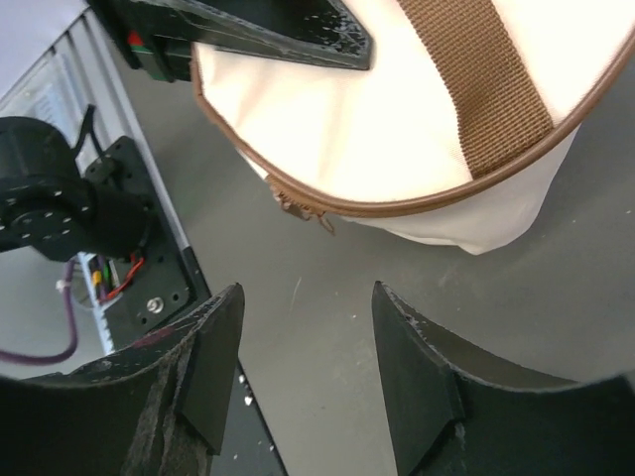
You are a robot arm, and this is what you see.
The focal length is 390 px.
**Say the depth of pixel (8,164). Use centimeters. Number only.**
25.0

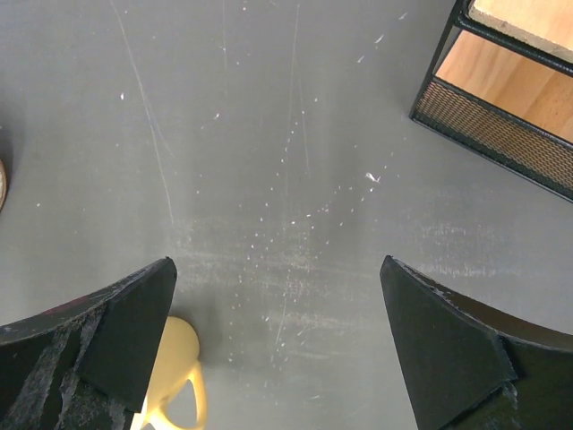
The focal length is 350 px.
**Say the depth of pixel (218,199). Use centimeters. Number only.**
34.5

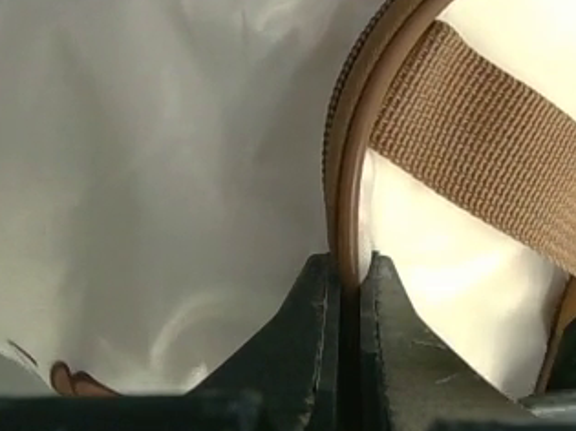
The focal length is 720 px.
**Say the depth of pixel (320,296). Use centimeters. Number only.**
11.5

